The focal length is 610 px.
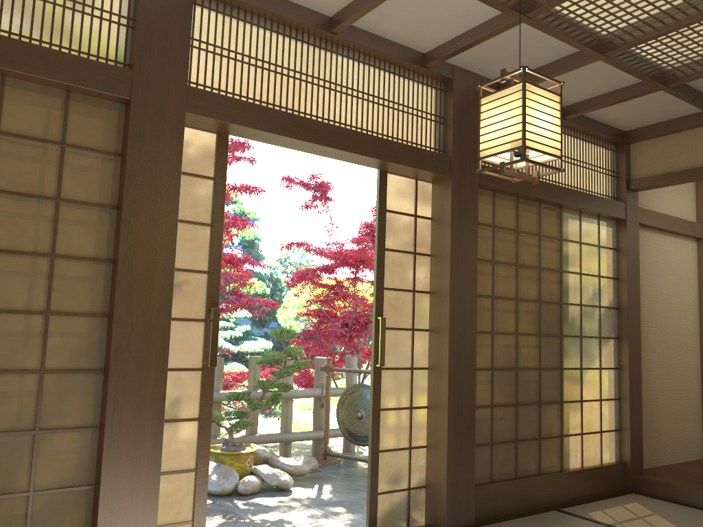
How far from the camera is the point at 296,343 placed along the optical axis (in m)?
7.66

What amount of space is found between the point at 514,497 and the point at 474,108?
2667 millimetres

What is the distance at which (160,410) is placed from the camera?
110 inches

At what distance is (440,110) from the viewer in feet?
13.4

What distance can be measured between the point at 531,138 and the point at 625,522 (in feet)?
10.1

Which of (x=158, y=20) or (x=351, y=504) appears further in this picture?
(x=351, y=504)

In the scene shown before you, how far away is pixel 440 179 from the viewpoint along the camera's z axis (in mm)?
4048

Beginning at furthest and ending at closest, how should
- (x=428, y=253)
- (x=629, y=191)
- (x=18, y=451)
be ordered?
(x=629, y=191) > (x=428, y=253) > (x=18, y=451)

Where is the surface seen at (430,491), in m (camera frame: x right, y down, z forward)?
(0.50, 1.45, 3.86)

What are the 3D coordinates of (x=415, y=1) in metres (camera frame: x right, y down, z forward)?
(0.35, -1.43, 3.31)

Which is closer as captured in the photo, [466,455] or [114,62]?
[114,62]

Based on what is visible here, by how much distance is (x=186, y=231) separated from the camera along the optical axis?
312 cm

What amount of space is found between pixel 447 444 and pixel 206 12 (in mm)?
2850

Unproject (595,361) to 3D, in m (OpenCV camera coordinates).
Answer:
(1.96, 0.79, 4.89)

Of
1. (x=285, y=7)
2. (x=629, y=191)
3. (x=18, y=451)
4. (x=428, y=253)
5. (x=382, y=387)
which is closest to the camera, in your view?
(x=18, y=451)

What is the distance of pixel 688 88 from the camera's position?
4254 mm

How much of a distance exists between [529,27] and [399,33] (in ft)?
2.49

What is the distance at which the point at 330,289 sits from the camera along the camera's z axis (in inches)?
335

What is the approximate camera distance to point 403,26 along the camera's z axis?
359 cm

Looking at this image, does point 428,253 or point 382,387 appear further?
point 428,253

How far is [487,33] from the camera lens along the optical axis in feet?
11.4

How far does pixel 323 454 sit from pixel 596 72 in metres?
4.13

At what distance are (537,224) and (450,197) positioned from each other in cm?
99
